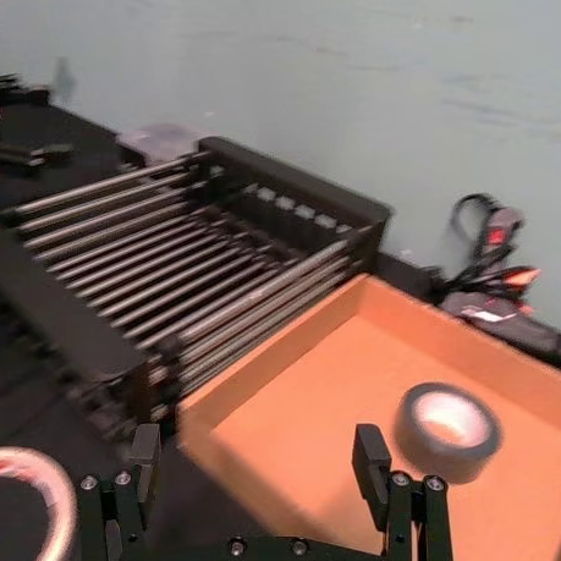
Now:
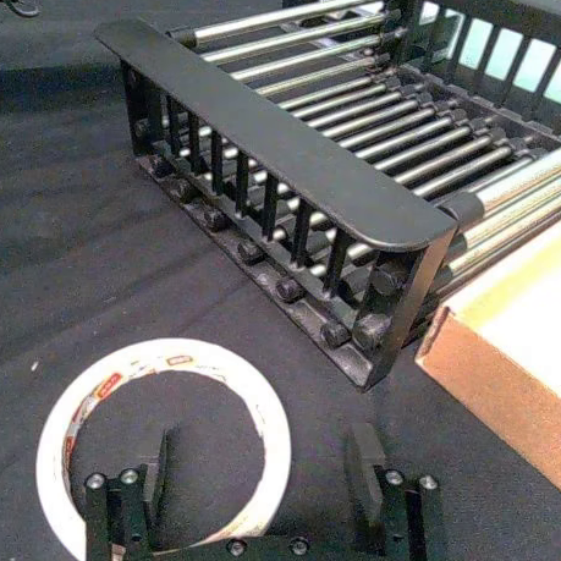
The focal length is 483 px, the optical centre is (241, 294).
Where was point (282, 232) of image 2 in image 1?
hidden
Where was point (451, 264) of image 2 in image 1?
[181, 376]
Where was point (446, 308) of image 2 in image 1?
[179, 407]
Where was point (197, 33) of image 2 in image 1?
[19, 209]
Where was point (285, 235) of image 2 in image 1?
hidden
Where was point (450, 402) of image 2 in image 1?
[198, 472]
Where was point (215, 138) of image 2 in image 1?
hidden
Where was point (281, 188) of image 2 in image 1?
hidden
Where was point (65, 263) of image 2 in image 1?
out of view
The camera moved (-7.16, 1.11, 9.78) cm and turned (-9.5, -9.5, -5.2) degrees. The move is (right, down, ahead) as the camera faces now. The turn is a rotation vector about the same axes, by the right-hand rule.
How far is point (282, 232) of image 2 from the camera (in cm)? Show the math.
Same point in image 1: hidden, so can't triangulate
Estimated depth ≈ 24.8 cm
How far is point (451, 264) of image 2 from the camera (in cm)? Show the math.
Same point in image 1: (181, 376)
Lens distortion: small
With the camera's turn undone = (181, 376) rotated by (9.5, 9.5, 5.2) degrees = (258, 293)
Disparity in x = 258 − 451 = -193 px
Pixels from centre = 258 − 241 = 17 px
Depth = (focal length × move right − pixels from centre × move ahead) ÷ disparity = (483 × (-7.16) − 17 × 9.78) ÷ (-193) = (-3458.28 − 166.26) ÷ (-193) = -3624.54 ÷ (-193) = 18.8 cm
